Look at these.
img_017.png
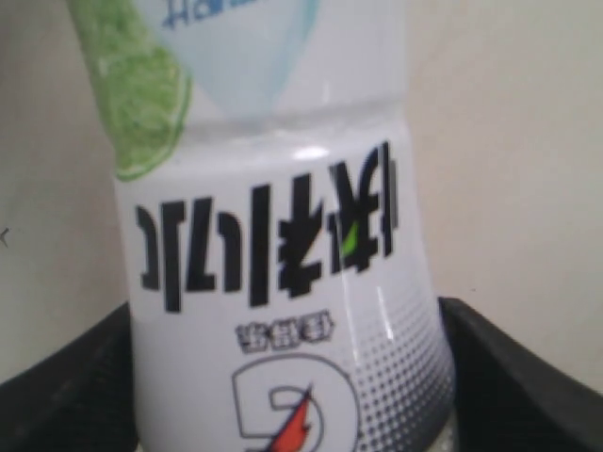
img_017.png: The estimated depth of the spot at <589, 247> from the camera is 19.4 cm.
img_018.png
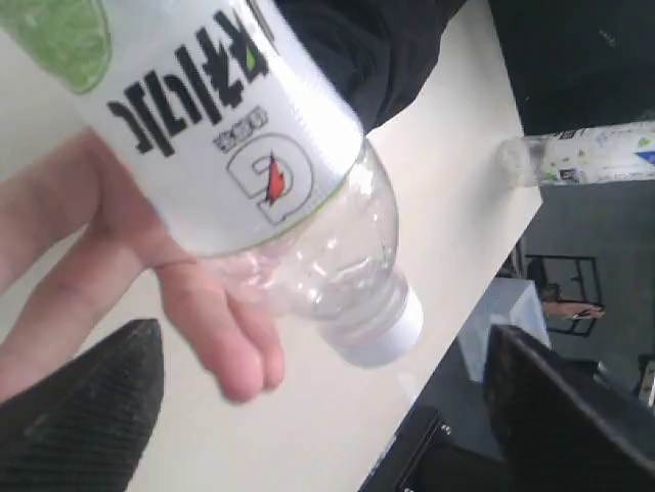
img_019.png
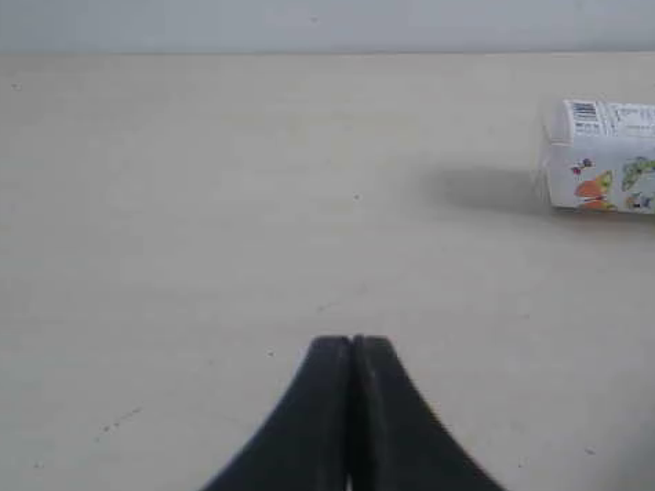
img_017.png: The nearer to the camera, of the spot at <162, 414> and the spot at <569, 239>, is the spot at <162, 414>.
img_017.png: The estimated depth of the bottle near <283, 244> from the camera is 6.6 cm.
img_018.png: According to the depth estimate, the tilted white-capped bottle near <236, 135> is 11.0 cm from the camera.
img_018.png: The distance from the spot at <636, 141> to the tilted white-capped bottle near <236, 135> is 51.0 cm.
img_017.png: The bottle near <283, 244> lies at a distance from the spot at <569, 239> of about 17.2 cm.
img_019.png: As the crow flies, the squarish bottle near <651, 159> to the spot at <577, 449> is 18.7 cm.
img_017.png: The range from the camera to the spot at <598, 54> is 18.2 cm.
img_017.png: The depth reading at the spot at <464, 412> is 9.9 cm.
